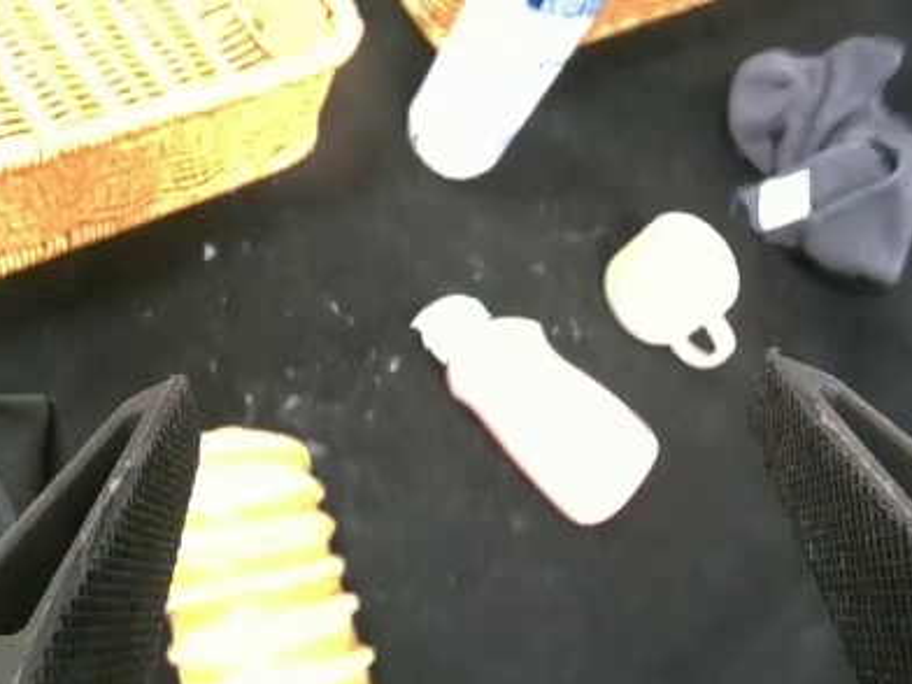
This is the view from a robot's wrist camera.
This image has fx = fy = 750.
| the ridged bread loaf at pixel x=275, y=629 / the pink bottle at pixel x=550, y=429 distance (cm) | 14 |
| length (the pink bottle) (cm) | 12 |
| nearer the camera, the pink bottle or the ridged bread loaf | ridged bread loaf |
